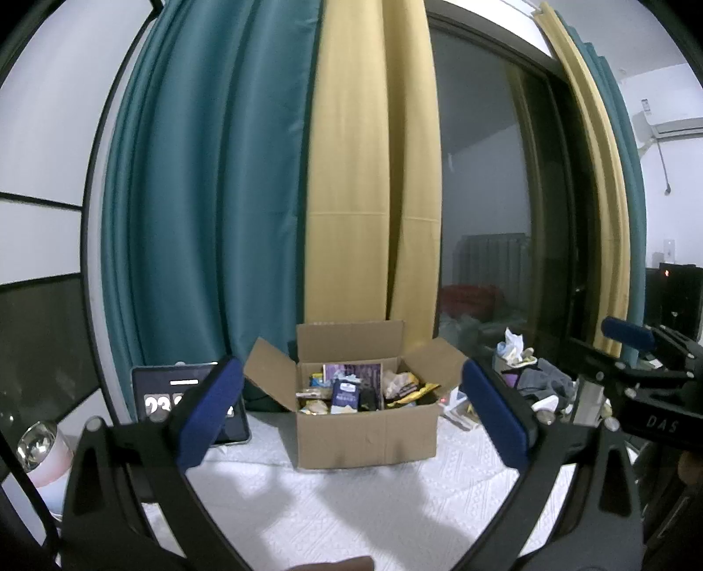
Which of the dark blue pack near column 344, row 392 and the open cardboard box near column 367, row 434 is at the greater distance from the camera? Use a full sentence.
Of the dark blue pack near column 344, row 392 and the open cardboard box near column 367, row 434, the camera is farther from the dark blue pack.
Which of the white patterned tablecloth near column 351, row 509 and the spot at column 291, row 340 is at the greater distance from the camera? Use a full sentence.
Of the white patterned tablecloth near column 351, row 509 and the spot at column 291, row 340, the camera is farther from the spot at column 291, row 340.
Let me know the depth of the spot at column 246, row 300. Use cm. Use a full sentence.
In camera coordinates, the spot at column 246, row 300 has a depth of 55.0 cm.
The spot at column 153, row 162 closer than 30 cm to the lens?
No.
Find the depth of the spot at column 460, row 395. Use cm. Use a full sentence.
The spot at column 460, row 395 is at a depth of 64.4 cm.
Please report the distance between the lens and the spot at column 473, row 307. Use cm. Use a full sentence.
From the lens, the spot at column 473, row 307 is about 102.8 cm away.
